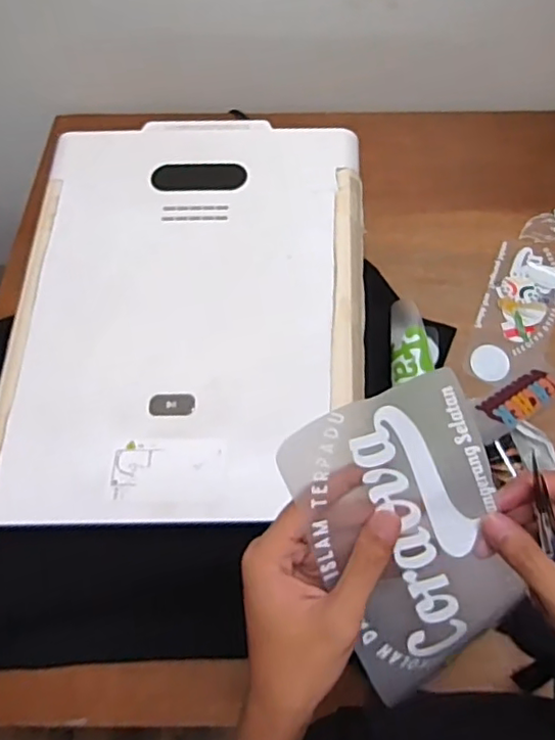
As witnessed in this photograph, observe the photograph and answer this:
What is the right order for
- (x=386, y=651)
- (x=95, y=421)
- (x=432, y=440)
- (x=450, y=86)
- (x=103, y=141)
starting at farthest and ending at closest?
1. (x=450, y=86)
2. (x=103, y=141)
3. (x=95, y=421)
4. (x=386, y=651)
5. (x=432, y=440)

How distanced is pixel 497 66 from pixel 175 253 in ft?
2.093

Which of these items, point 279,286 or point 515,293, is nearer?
point 279,286

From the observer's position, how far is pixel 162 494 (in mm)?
655

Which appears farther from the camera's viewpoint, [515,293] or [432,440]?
[515,293]

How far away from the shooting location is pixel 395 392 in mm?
325

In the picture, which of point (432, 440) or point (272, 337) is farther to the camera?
point (272, 337)

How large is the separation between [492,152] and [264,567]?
2.796 feet

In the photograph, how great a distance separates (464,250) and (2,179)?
1.455 metres

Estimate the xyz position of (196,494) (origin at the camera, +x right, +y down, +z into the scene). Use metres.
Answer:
(-0.075, 0.120, 0.649)

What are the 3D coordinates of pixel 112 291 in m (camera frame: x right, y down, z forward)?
(-0.186, -0.099, 0.733)

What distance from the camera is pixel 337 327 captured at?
2.258 feet

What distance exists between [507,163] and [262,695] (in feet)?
2.894

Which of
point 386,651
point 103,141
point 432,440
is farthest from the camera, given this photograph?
point 103,141

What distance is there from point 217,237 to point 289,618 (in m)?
0.513

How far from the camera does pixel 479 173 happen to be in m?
0.934

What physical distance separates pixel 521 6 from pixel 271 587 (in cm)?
92.9

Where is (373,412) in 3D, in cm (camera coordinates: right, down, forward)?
(5.5, 2.0, 32.7)

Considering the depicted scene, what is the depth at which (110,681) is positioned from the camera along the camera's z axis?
30.12 inches

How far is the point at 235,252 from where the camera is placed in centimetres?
73.2

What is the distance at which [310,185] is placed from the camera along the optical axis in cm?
75.0

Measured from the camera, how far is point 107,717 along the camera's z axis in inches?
28.80

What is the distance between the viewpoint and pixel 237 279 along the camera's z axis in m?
0.721
